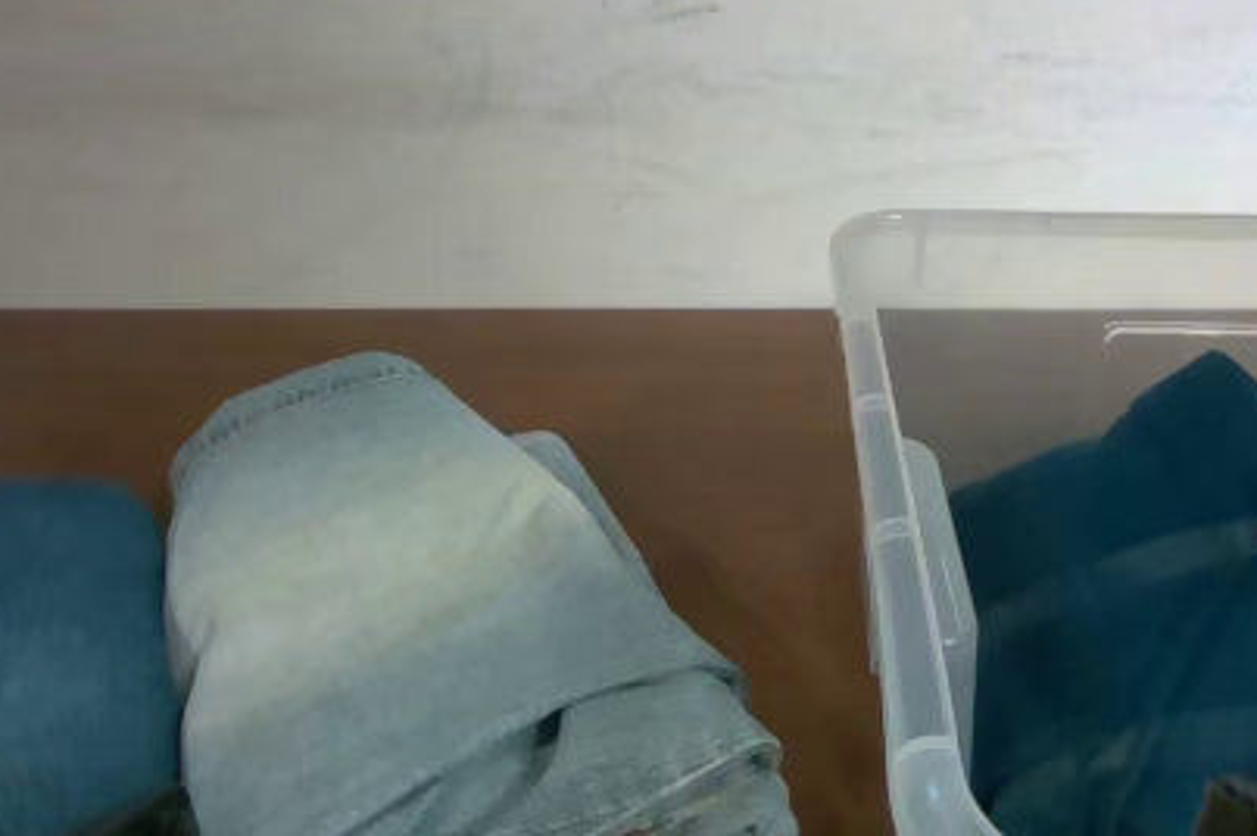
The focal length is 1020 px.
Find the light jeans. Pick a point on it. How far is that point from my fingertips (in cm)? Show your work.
Where the fingertips would meet: pixel (696, 835), depth ≈ 9.5 cm
Light jeans: pixel (485, 756), depth ≈ 26.0 cm
Forward = object depth - fingertip depth = 26.0 - 9.5 = 16.5 cm
Right of the fingertips ≈ -5.6 cm
Down from the fingertips ≈ 3.8 cm
Straight-line distance = √(forward² + right² + down²) = √(16.5² + (-5.6)² + 3.8²) = 17.8 cm
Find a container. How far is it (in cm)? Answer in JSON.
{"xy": [1018, 313], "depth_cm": 35.6}
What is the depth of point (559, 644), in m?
0.285
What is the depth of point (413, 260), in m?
0.616
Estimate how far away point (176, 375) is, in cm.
55.8
